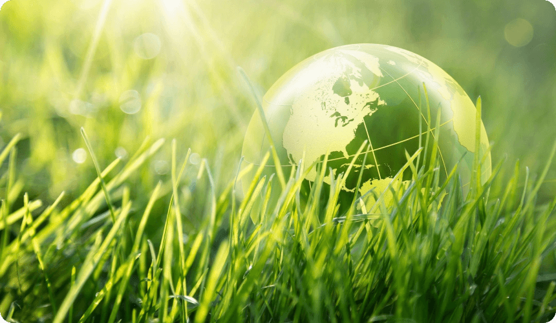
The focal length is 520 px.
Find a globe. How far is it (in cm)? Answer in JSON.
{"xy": [362, 115], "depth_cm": 16.3}
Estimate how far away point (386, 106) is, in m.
0.164
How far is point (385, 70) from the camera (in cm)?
17.2
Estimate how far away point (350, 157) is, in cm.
15.9
